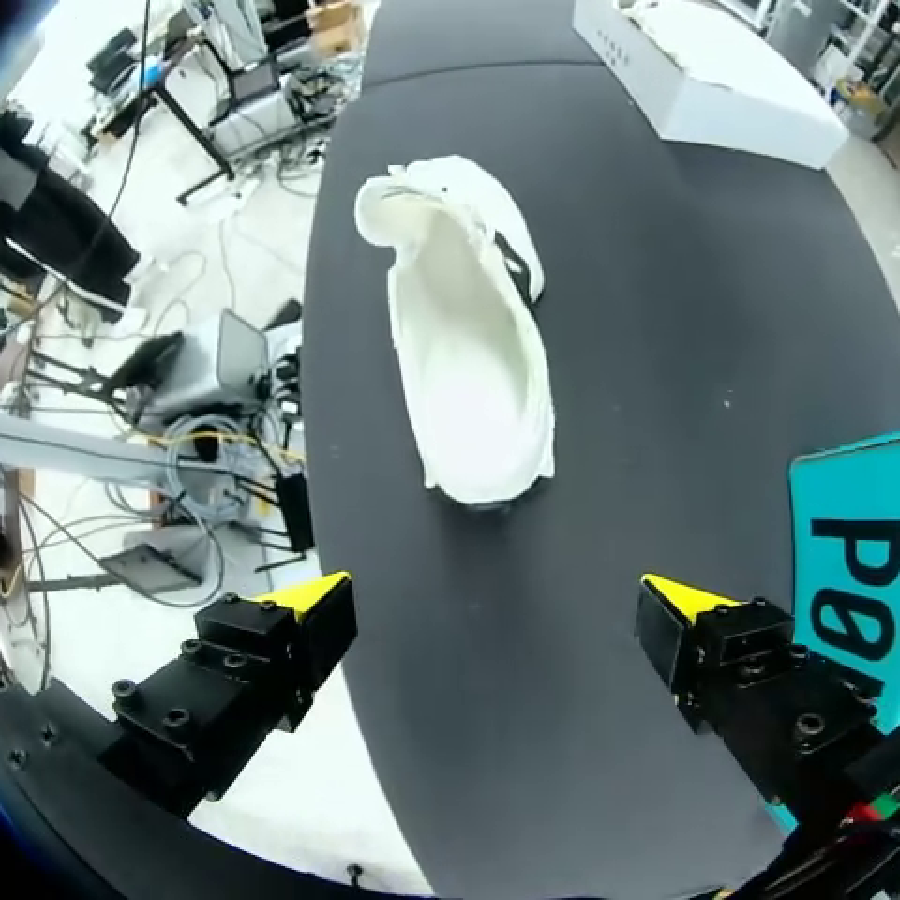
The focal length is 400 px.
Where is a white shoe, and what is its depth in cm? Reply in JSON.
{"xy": [439, 207], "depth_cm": 16.7}
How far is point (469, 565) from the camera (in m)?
0.29
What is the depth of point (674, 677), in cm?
7.5
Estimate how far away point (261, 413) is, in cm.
96.2
